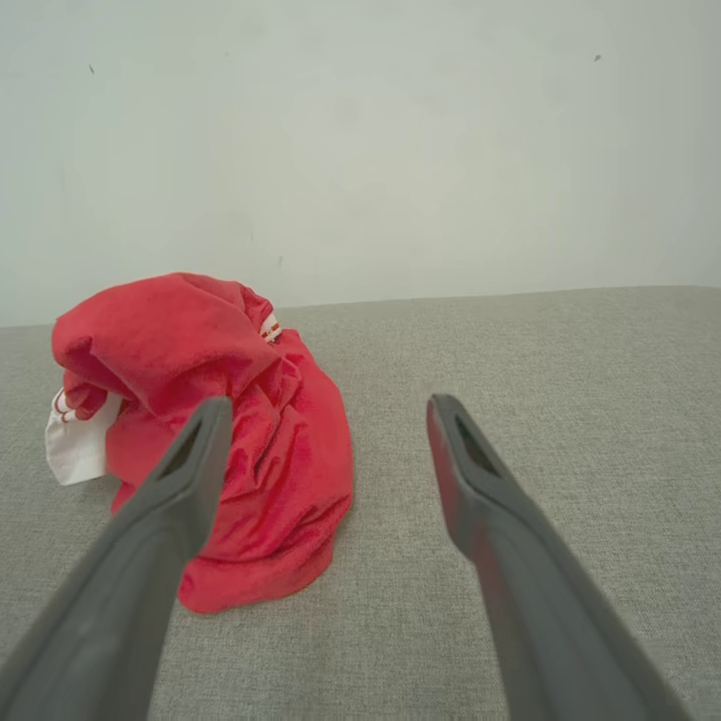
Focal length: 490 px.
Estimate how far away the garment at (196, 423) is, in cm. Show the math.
True size ≈ 15.1 cm
Opposite edges: (78, 306), (330, 555)
Apparent size = √((330 − 78)² + (555 − 306)²) = 354 px
Distance = focal length × true size / apparent size = 490 × 15.1 / 354 = 20.9 cm
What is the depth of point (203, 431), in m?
0.099
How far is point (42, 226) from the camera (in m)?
0.665
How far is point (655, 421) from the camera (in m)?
0.286
